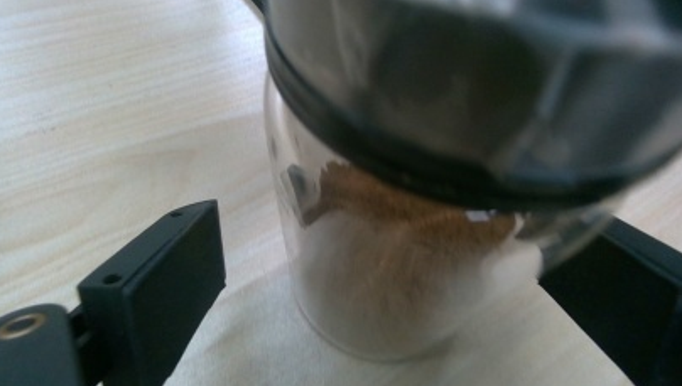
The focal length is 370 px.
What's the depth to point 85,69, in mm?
174 mm
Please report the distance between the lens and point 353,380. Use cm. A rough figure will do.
10 cm
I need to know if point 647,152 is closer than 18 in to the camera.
yes
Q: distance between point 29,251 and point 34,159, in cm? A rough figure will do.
4 cm
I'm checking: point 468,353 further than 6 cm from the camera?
yes
